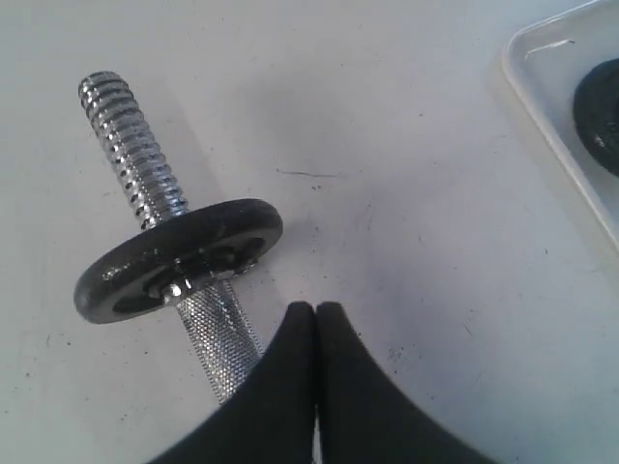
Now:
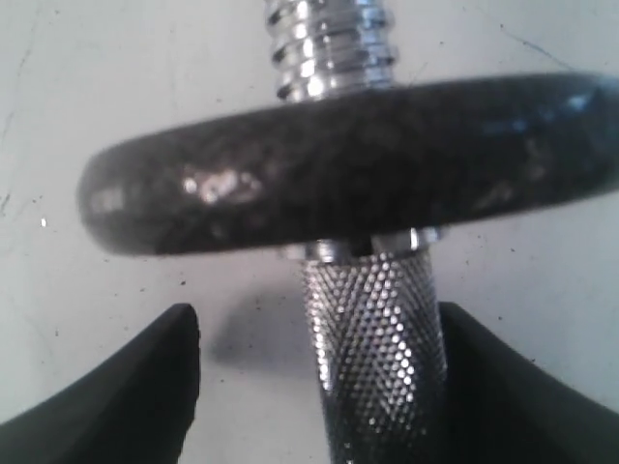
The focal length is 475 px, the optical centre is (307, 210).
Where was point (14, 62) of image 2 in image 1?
[40, 265]
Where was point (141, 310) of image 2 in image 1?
[131, 371]
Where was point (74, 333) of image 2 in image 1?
[99, 395]
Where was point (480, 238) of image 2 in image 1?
[306, 271]
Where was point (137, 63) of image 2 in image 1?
[101, 245]
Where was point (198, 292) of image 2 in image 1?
[159, 350]
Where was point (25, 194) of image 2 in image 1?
[58, 329]
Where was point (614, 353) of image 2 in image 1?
[408, 310]
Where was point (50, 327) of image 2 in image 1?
[85, 395]
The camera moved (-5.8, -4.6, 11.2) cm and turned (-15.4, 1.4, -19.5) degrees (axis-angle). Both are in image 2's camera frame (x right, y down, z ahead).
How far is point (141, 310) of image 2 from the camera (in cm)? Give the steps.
Match in image 1: (131, 371)
Lens distortion: small
With the camera's turn undone = (131, 371) rotated by (15.4, -1.4, 19.5) degrees = (103, 174)
Shift in y = 174 - 310 = -136 px
Pixels from centre = 174 - 210 = -36 px
Depth = (focal length × move down - pixels from centre × move ahead) / shift = (475 × (-4.6) - (-36) × 11.2) / (-136) = (-2185 - (-403.2)) / (-136) = -1781.8 / (-136) = 13.1 cm
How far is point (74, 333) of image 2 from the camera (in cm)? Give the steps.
Match in image 1: (99, 395)
Lens distortion: small
With the camera's turn undone = (99, 395) rotated by (15.4, -1.4, 19.5) degrees = (68, 185)
Shift in y = 185 - 333 = -148 px
Pixels from centre = 185 - 210 = -25 px
Depth = (focal length × move down - pixels from centre × move ahead) / shift = (475 × (-4.6) - (-25) × 11.2) / (-148) = (-2185 - (-280)) / (-148) = -1905 / (-148) = 12.9 cm
